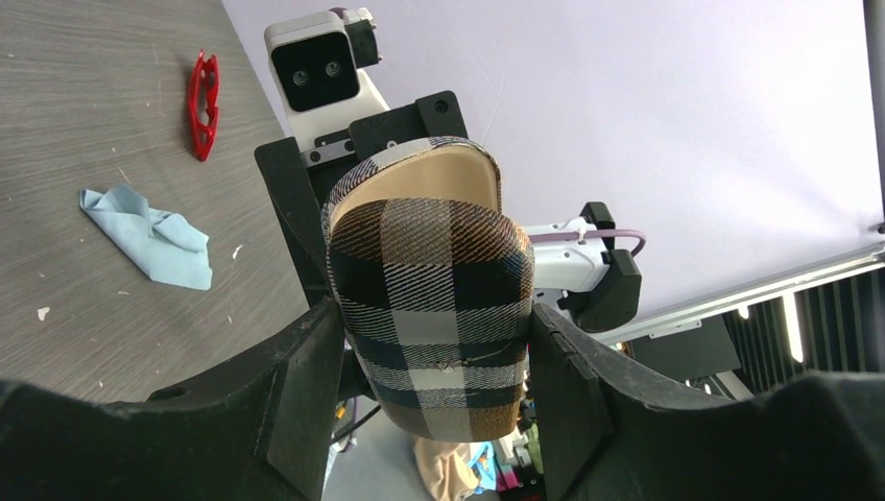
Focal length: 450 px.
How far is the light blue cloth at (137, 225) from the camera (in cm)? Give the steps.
Physical size ≈ 13.2 cm
Endpoints: (96, 192), (210, 282)
Size in pixels = sqrt((210 - 96)^2 + (282 - 192)^2) = 145 px
Distance from the camera = focal length * physical size / size in pixels = 450 * 13.2 / 145 = 41.0 cm
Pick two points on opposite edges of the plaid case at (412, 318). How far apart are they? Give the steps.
Physical size ≈ 5.2 cm
Endpoints: (344, 314), (527, 325)
Size in pixels = sqrt((527 - 344)^2 + (325 - 314)^2) = 183 px
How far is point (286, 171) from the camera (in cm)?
22.8
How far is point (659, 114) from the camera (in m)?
0.751
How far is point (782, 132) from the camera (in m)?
0.753
